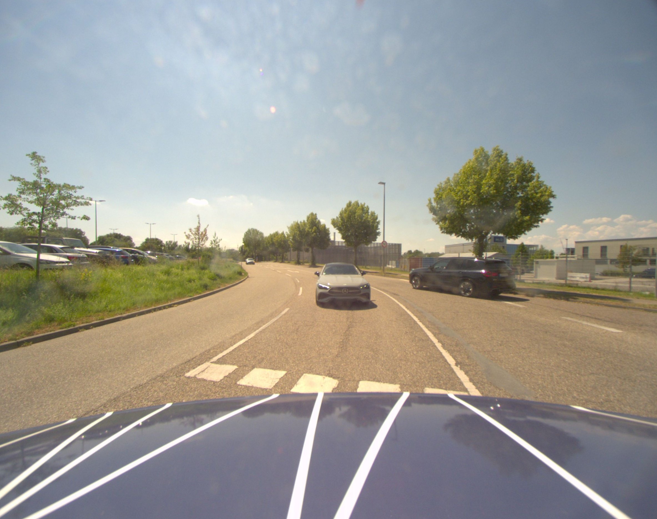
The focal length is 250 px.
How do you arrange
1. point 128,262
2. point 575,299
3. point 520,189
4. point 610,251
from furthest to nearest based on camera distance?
point 610,251, point 128,262, point 520,189, point 575,299

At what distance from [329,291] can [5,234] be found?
304ft

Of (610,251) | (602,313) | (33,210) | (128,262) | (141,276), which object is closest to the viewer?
(33,210)

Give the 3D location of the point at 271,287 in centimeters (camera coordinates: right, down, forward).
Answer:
(-344, 167, 1486)

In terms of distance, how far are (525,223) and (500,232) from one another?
3.99 feet

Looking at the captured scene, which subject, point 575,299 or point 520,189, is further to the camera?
point 520,189

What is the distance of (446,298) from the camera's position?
429 inches

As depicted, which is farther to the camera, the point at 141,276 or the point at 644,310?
the point at 141,276

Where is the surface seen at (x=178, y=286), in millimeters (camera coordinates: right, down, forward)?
(-6723, 1222, 10983)

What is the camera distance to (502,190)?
12.0m

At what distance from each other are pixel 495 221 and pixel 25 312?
1757 cm

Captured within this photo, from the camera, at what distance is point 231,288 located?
13.9 m

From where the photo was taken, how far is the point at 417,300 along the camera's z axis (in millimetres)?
10398

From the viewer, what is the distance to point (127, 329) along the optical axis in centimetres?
617

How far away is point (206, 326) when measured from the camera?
6438 mm

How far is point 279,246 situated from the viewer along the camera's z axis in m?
68.7

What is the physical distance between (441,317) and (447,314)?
0.55 m

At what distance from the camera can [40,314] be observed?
5579 millimetres

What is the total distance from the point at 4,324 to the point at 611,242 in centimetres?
9010

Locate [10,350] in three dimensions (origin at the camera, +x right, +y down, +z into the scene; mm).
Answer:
(-5777, 1656, 4352)

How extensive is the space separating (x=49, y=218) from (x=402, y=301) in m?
12.0

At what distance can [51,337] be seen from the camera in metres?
5.04
